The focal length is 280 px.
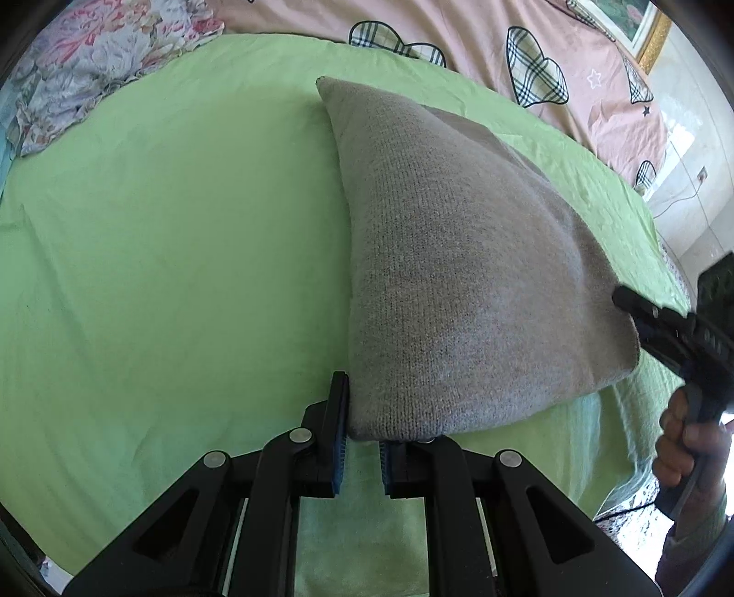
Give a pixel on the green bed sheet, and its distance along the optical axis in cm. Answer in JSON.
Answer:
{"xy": [161, 239], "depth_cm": 13.2}

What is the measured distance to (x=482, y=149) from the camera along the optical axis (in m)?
0.17

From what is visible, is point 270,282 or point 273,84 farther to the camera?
point 273,84

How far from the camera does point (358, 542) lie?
9.0 centimetres

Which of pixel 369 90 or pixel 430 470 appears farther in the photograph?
pixel 369 90

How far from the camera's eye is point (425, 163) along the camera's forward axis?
4.81 inches

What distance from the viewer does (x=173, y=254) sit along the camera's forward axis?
131mm

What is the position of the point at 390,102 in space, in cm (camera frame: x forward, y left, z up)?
(15.8, -2.0, 14.2)

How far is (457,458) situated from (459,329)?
42 millimetres

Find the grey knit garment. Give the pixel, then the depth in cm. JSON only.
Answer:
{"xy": [464, 276], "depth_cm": 9.8}

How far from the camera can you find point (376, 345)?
9.4 cm

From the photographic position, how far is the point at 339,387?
0.10 metres

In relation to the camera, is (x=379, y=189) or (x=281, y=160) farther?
(x=281, y=160)

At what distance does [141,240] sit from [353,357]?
0.14m

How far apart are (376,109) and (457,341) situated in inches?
6.19

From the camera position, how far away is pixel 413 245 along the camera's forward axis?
103mm

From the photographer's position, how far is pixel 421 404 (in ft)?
0.27

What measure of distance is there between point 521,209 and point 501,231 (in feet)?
0.13

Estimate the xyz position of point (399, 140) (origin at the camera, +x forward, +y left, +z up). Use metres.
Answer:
(0.133, -0.021, 0.090)
